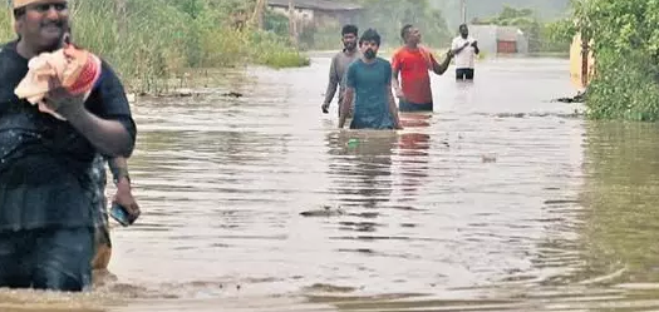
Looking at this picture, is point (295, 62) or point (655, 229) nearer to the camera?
point (655, 229)

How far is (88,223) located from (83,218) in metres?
0.05

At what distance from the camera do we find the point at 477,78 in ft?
174

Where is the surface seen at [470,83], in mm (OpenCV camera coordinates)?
(3124, -1618, 46247)

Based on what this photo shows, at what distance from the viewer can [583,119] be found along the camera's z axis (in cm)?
2795

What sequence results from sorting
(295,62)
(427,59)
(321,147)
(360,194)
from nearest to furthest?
1. (360,194)
2. (321,147)
3. (427,59)
4. (295,62)

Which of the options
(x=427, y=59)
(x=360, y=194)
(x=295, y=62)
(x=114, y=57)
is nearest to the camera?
(x=360, y=194)

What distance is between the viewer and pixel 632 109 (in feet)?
90.1

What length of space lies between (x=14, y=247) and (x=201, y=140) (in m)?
13.8

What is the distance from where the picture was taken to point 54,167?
840 cm

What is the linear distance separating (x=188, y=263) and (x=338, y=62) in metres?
12.5

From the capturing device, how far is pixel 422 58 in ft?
82.2

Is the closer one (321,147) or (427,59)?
(321,147)

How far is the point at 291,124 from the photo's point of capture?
2617 centimetres

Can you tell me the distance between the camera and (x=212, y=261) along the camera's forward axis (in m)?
10.9

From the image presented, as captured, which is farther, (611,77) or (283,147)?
(611,77)

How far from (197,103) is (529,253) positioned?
22.7m

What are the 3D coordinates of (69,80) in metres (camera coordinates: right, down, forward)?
(-0.99, -0.29, 7.93)

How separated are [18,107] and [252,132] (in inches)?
627

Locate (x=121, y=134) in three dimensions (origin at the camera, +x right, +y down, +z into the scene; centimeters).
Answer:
(-82, -8, 823)

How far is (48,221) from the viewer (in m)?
8.35

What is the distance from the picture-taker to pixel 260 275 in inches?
407

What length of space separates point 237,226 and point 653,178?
503 centimetres
